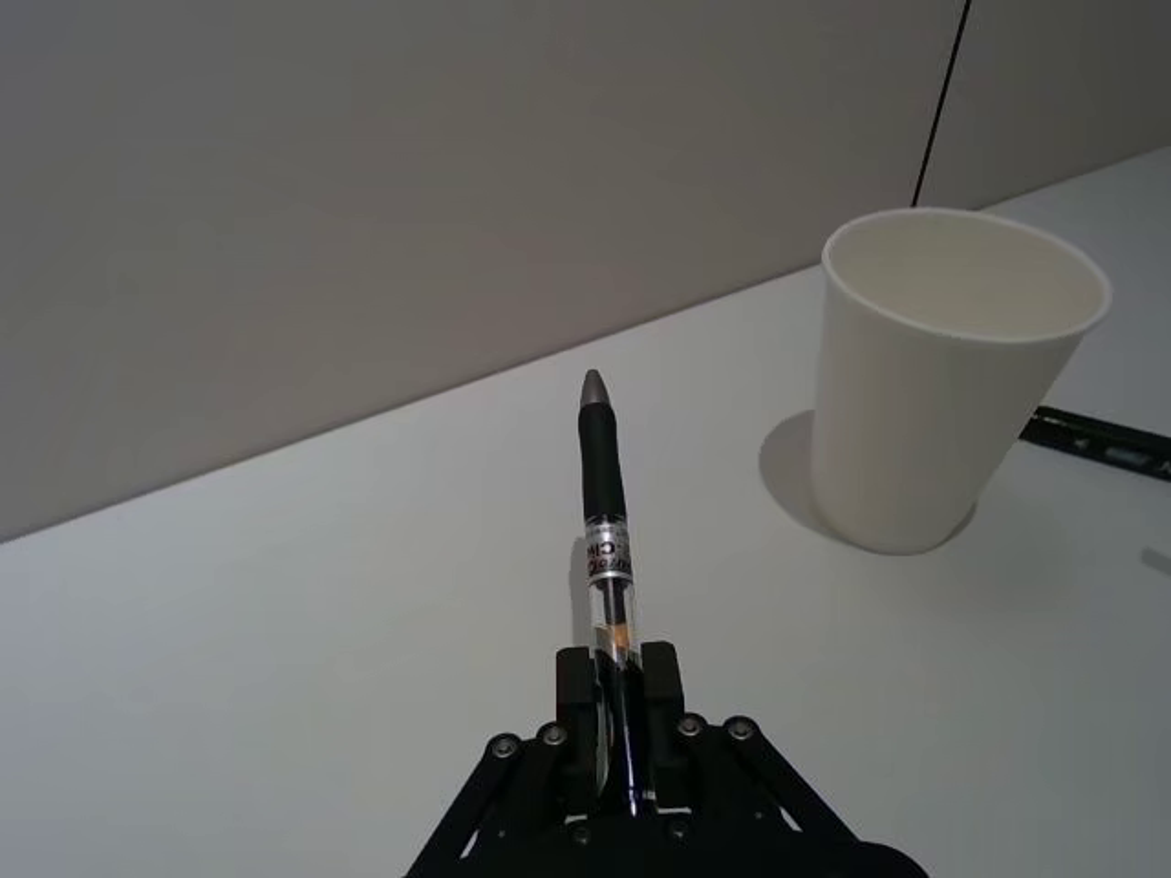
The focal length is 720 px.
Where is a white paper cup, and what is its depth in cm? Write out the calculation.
Location: (957, 310)
Opposite edges: (815, 496), (1006, 219)
Size in pixels = √((1006 − 815)² + (496 − 219)²) = 336 px
Physical size ≈ 12.3 cm
Distance from the camera = focal length × physical size ÷ size in pixels = 720 × 12.3 ÷ 336 = 26.4 cm
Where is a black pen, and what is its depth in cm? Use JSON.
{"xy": [608, 540], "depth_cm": 18.3}
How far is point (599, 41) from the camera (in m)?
0.31
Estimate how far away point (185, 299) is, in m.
0.28
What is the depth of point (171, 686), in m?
0.24
